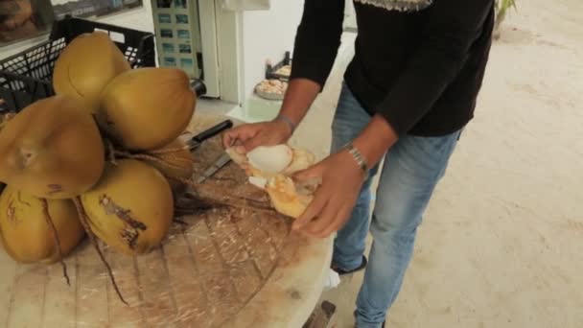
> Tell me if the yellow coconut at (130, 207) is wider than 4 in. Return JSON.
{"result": true}
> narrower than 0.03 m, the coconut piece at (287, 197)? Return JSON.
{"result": false}
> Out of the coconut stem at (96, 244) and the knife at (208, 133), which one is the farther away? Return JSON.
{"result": "knife"}
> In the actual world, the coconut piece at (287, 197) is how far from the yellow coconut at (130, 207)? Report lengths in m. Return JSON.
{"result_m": 0.30}
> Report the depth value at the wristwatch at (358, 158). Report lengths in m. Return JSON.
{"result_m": 1.18}
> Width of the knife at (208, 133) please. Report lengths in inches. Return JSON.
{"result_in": 1}
